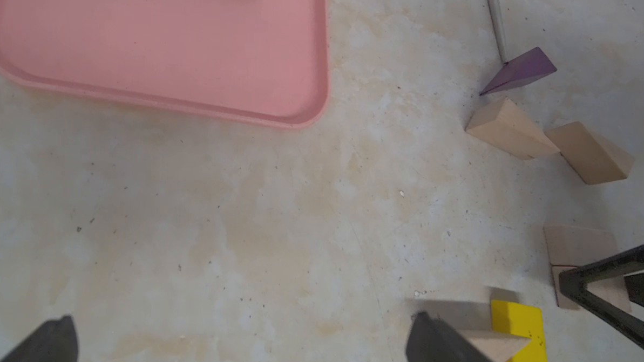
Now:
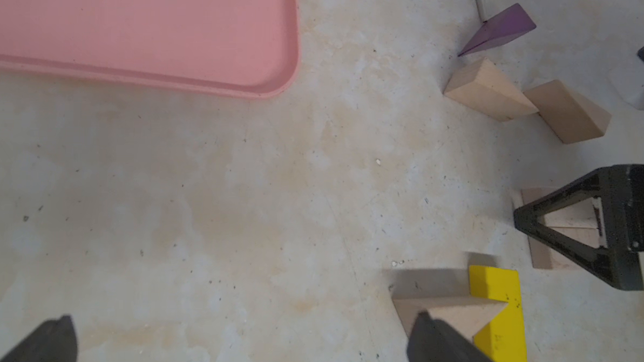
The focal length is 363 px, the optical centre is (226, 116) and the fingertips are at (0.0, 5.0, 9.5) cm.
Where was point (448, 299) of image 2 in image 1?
[469, 332]
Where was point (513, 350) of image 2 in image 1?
out of view
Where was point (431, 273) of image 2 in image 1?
[453, 306]
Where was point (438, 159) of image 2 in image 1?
[460, 194]
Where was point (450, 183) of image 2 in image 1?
[472, 217]
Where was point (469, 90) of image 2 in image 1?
[491, 128]
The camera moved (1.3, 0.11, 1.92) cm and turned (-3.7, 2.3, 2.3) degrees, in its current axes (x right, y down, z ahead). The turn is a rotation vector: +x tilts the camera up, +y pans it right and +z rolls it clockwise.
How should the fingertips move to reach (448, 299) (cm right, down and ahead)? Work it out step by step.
Match in image 1: (469, 332)
Lens distortion: small, but non-square pixels can throw off triangulation
Depth ≈ 23.4 cm
Right of the camera ≈ 14.3 cm
Down from the camera ≈ 11.0 cm
From the fingertips = (right, down, depth) - fingertips = (14.3, 11.0, 23.4) - (0.0, 5.0, 9.5) = (14.3, 6.0, 13.9) cm
Would closing now pinch that exact spot? no
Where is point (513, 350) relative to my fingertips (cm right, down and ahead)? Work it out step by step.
Match in image 1: out of view, so can't triangulate
Depth ≈ 23.0 cm
Right of the camera ≈ 18.2 cm
Down from the camera ≈ 13.9 cm
From the fingertips = (right, down, depth) - fingertips = (18.2, 13.9, 23.0) - (0.0, 5.0, 9.5) = (18.2, 8.9, 13.5) cm
Would closing now pinch that exact spot? no
